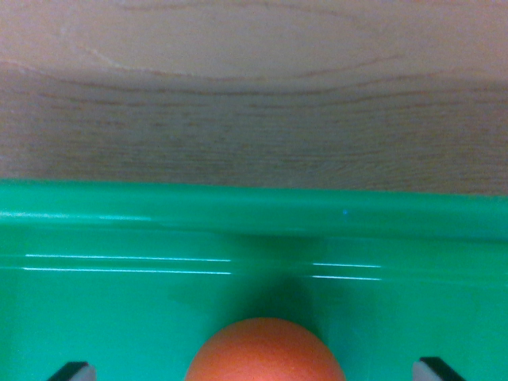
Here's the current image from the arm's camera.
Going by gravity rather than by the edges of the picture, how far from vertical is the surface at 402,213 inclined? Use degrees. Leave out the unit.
81
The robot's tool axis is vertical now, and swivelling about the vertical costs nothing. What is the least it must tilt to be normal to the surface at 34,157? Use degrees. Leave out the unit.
0
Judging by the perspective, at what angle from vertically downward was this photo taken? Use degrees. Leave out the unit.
4
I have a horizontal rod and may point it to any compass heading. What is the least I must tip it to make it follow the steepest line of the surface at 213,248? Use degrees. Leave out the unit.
33
